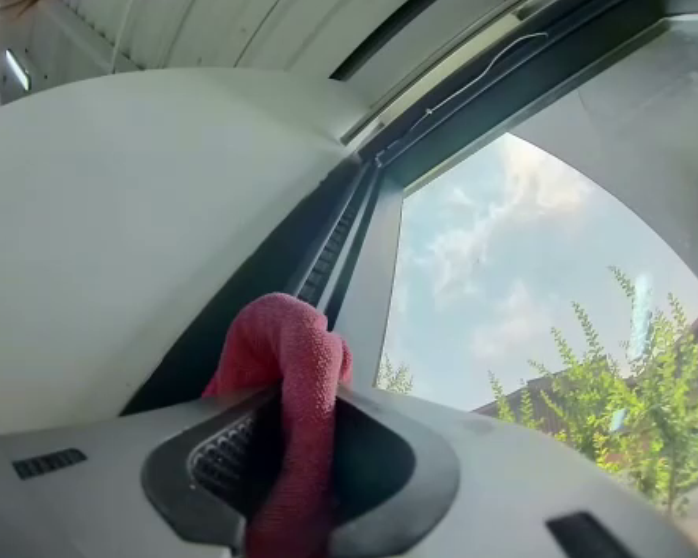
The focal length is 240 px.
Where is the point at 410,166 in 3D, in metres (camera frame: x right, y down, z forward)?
(0.113, -0.197, 0.399)

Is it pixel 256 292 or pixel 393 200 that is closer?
pixel 256 292

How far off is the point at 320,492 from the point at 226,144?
0.955ft

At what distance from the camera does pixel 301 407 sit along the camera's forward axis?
8.3 centimetres

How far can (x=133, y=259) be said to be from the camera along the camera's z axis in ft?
0.364

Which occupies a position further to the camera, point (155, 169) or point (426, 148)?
point (426, 148)

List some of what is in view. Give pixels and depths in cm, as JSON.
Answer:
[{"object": "red cloth", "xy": [287, 426], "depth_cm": 8.3}]

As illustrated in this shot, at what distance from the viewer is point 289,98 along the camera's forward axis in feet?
1.220

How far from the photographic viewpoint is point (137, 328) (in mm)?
102

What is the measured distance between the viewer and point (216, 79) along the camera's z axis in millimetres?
238

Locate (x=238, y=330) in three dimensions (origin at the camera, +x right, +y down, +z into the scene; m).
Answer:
(-0.051, 0.025, 0.102)

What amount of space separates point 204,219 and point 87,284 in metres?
0.097

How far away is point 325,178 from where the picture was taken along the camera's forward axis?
32.9 centimetres

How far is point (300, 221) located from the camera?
24.7 centimetres

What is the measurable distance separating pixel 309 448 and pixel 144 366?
3.94 inches

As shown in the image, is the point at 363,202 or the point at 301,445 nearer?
the point at 301,445

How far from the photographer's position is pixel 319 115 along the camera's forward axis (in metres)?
0.438

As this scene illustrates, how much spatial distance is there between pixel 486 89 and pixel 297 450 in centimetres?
44.5
